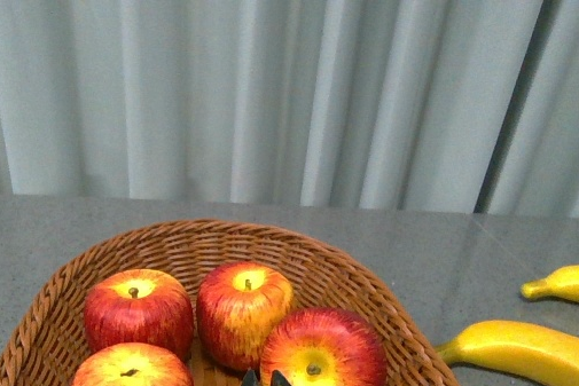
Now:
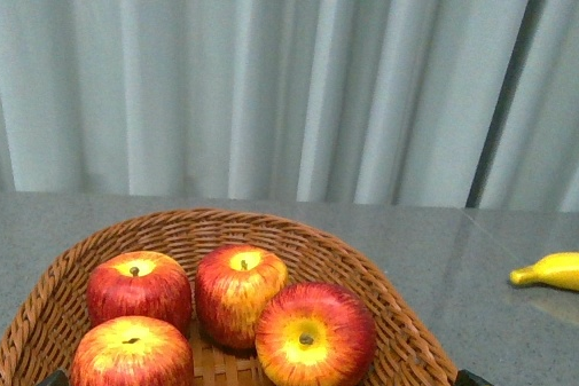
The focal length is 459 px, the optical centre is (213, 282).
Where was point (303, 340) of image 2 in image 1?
[310, 371]
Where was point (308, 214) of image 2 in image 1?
[313, 220]
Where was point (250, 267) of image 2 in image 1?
[254, 287]
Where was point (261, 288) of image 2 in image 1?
[266, 310]
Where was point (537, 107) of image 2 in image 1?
[549, 109]
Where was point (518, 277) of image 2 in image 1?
[530, 291]
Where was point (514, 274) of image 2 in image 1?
[526, 287]
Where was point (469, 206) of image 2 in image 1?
[478, 211]
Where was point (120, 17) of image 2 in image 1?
[120, 17]
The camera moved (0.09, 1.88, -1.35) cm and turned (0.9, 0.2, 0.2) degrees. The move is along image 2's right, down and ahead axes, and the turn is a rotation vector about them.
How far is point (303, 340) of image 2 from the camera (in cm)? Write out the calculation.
Match in image 1: (310, 371)
Lens distortion: small
Corrected for the turn = (310, 371) rotated by (-0.9, -0.2, -0.2) degrees = (309, 378)
Parallax in y = 378 - 340 = 38 px
Pixels from centre = 378 - 282 = 96 px
Depth = (focal length * move down - pixels from centre * move ahead) / parallax = (459 * 1.88 - 96 * (-1.35)) / 38 = (862.92 - (-129.6)) / 38 = 992.52 / 38 = 26.1 cm
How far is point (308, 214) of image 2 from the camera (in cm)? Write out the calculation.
Match in image 1: (313, 220)
Lens distortion: small
Corrected for the turn = (313, 220) rotated by (-0.9, -0.2, -0.2) degrees = (311, 227)
Parallax in y = 227 - 214 = 13 px
Pixels from centre = 227 - 282 = -55 px
Depth = (focal length * move down - pixels from centre * move ahead) / parallax = (459 * 1.88 - (-55) * (-1.35)) / 13 = (862.92 - 74.25) / 13 = 788.67 / 13 = 60.7 cm
